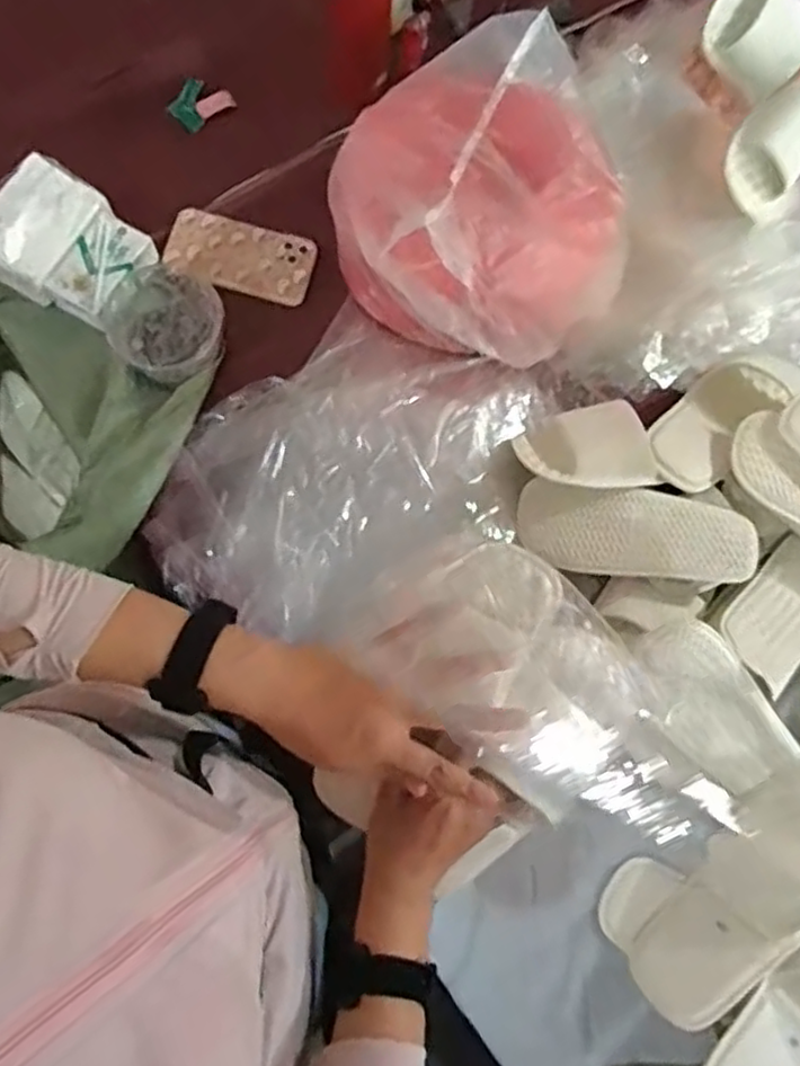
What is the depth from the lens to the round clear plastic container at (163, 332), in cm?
78.5
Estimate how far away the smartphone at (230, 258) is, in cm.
84.7
